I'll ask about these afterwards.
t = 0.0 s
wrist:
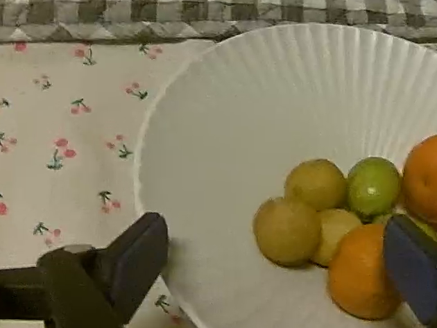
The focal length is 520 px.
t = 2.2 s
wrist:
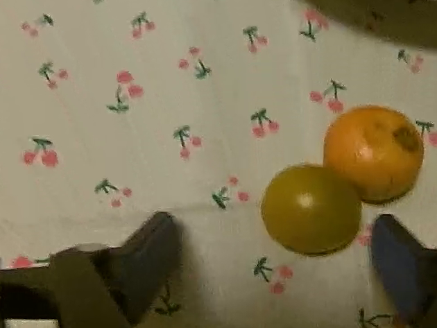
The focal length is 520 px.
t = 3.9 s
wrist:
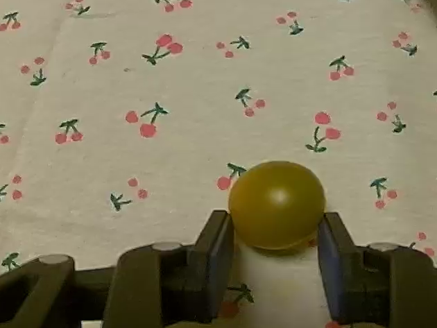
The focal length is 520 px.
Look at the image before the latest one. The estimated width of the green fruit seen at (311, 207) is 3.4 cm.
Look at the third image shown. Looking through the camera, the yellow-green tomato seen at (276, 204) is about 15.2 cm away.
